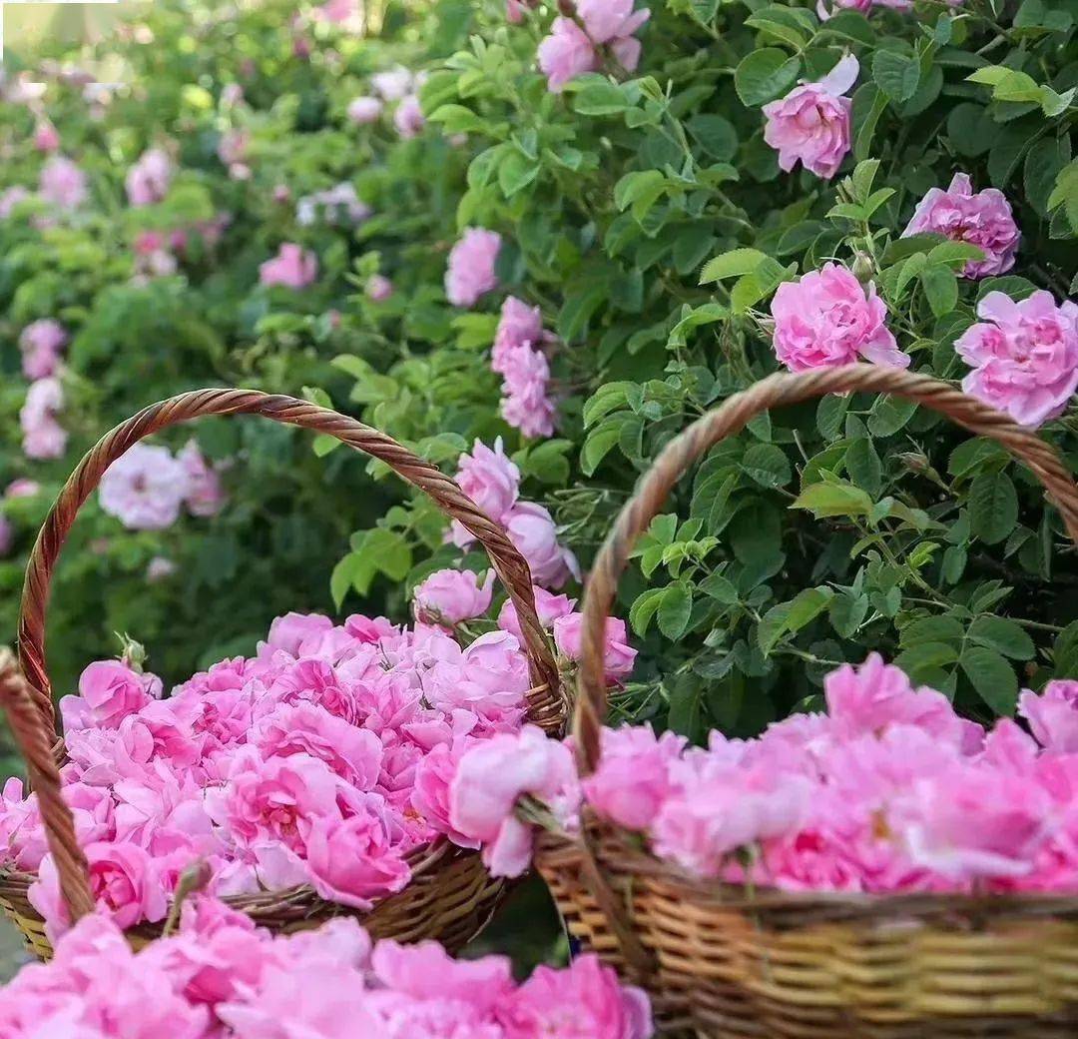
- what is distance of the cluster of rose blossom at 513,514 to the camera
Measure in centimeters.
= 132.0
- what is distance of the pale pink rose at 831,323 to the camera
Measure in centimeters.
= 112.5
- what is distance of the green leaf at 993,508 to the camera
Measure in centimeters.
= 116.4
